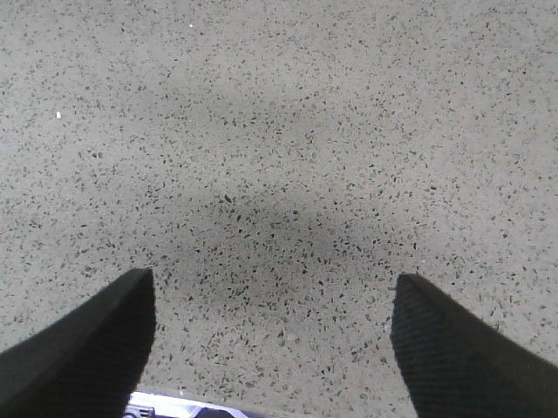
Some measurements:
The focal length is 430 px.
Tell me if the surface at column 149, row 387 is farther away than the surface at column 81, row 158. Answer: no
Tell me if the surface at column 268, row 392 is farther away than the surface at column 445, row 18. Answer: no
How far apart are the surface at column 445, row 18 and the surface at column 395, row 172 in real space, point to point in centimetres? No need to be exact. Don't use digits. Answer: twelve centimetres
